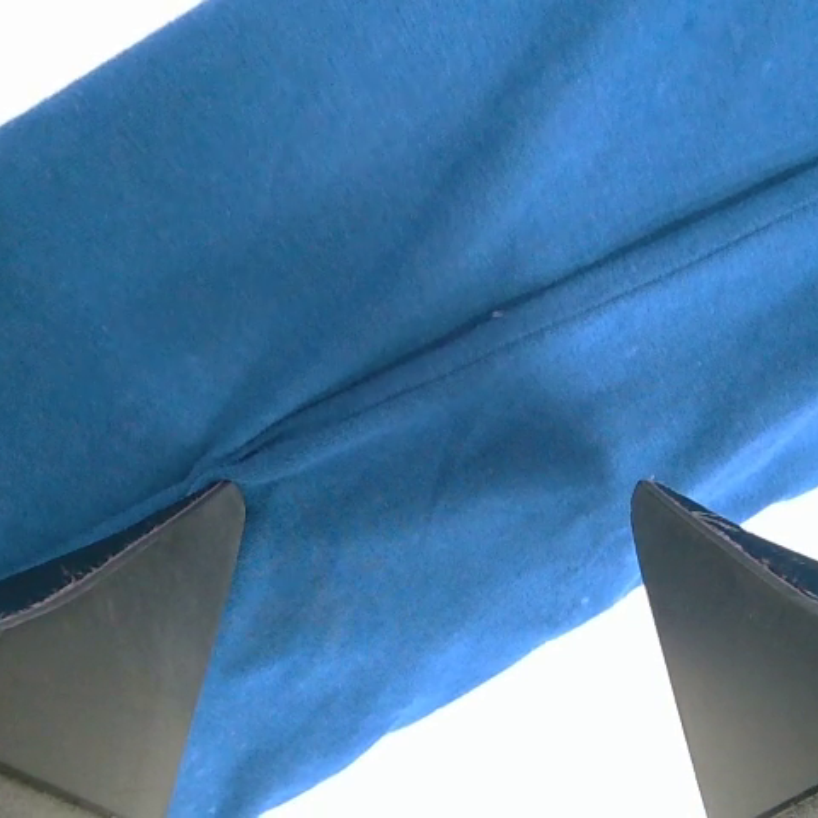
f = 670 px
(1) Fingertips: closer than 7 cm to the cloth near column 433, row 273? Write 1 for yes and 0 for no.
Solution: 1
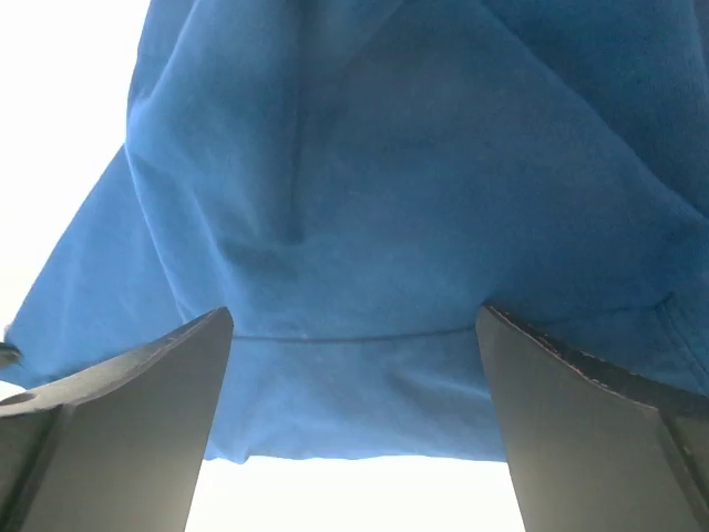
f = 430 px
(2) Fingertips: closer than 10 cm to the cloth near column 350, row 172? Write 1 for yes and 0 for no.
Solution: 1
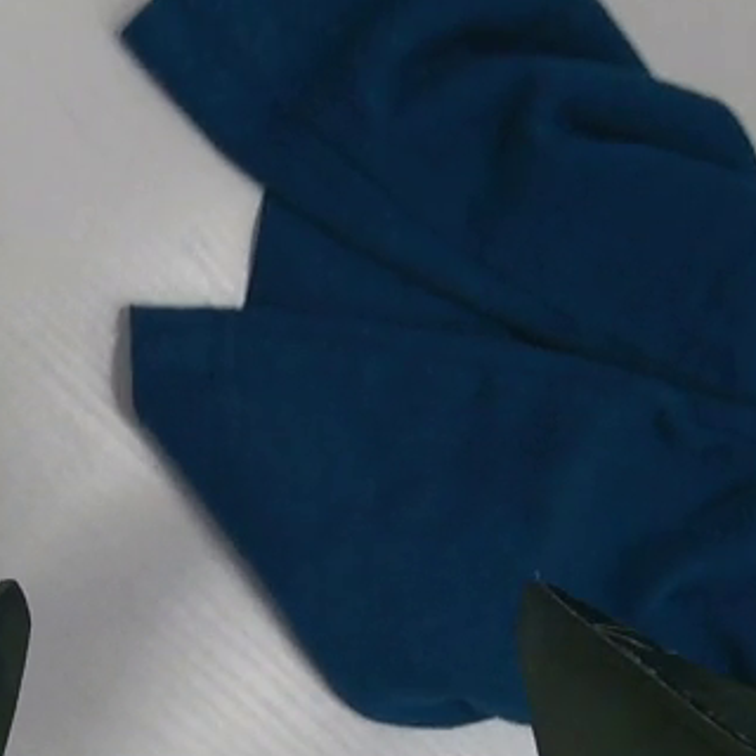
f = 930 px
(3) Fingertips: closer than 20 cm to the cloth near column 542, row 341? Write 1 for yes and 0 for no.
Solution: 1
